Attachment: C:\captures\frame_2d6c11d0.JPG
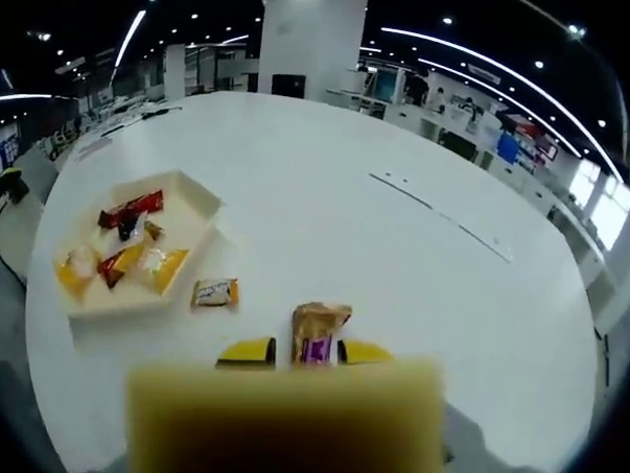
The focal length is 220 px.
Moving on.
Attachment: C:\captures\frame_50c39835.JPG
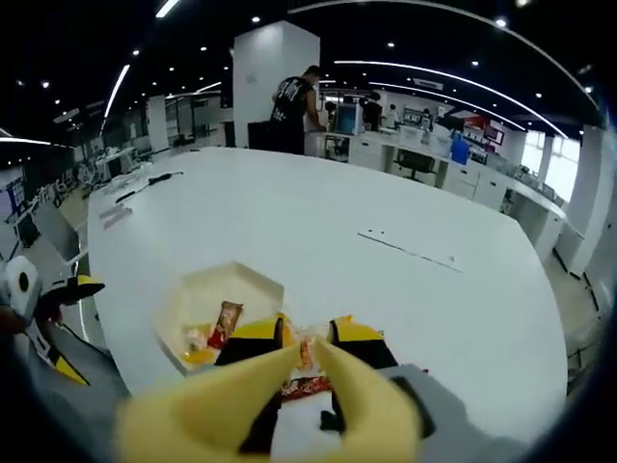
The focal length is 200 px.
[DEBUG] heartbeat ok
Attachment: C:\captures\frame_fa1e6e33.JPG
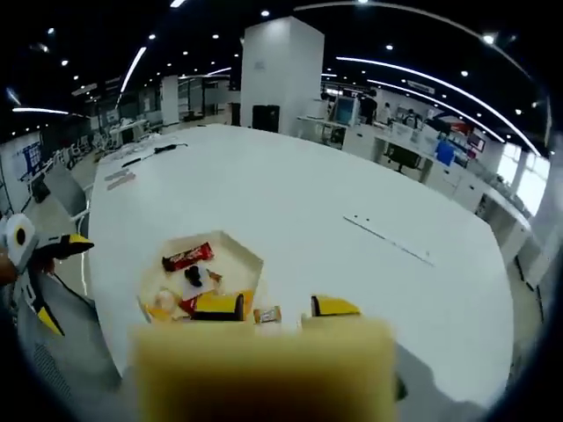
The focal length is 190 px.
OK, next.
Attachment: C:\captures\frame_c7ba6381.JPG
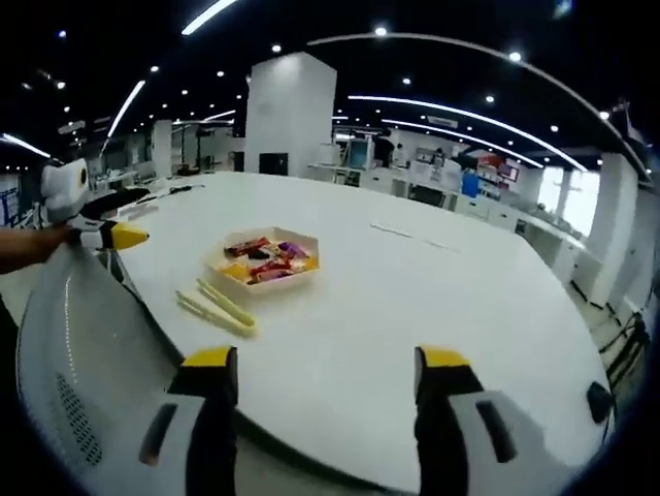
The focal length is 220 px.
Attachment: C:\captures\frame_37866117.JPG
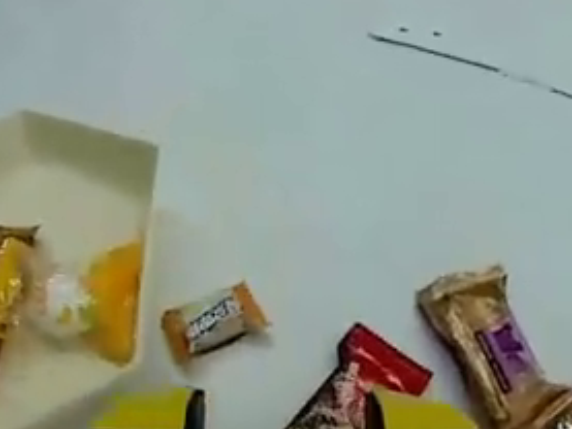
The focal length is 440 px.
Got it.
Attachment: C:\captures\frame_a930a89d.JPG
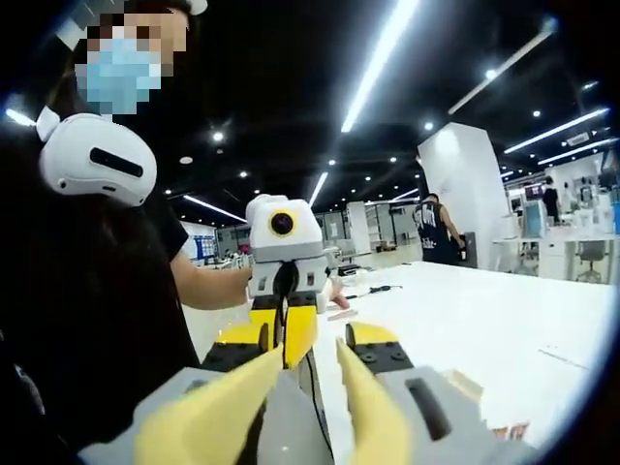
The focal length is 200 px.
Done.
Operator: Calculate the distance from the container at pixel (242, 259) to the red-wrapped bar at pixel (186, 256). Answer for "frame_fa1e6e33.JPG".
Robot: It comes to 104 millimetres.
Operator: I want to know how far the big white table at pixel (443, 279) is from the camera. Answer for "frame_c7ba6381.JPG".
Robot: Somewhere near 397 millimetres.
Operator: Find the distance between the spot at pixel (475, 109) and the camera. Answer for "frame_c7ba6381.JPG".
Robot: 3063 millimetres.
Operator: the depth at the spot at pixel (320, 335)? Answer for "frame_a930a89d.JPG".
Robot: The camera is 738 millimetres from the spot at pixel (320, 335).
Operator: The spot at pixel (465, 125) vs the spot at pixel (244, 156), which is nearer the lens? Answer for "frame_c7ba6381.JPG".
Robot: The spot at pixel (244, 156) is closer.
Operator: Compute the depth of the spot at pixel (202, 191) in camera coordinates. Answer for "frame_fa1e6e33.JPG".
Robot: Maybe 526 millimetres.
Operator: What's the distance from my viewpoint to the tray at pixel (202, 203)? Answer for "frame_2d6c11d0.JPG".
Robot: I'd say 213 millimetres.
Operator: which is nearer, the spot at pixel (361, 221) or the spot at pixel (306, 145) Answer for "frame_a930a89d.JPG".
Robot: It looks like the spot at pixel (306, 145) is nearer.
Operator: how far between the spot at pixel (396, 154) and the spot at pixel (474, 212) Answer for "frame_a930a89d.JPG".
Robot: Straight line: 1889 millimetres.
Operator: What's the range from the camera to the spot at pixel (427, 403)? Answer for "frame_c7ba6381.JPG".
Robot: About 65 millimetres.
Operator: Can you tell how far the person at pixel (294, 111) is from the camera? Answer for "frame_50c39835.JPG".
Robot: It's about 2028 millimetres away.
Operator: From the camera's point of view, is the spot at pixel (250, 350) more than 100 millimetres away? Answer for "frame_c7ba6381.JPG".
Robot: yes
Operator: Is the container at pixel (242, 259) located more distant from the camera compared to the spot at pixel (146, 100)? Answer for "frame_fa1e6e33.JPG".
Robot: no
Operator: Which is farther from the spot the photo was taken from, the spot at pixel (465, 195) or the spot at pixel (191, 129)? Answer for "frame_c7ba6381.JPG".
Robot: The spot at pixel (191, 129) is farther.
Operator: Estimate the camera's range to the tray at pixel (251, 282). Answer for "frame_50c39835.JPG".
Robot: I'd say 338 millimetres.
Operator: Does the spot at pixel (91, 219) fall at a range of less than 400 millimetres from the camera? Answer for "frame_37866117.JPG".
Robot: yes
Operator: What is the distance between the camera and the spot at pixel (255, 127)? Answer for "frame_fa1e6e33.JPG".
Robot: I'd estimate 2609 millimetres.
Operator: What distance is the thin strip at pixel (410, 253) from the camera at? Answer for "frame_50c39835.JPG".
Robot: Somewhere near 432 millimetres.
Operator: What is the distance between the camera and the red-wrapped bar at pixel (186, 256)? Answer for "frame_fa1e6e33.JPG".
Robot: Its depth is about 298 millimetres.
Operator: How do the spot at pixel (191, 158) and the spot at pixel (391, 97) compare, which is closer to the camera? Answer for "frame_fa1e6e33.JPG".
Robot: That's the spot at pixel (191, 158).
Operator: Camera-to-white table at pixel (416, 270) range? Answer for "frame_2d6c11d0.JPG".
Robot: The depth is 213 millimetres.
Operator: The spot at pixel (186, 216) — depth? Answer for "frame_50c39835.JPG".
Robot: Around 550 millimetres.
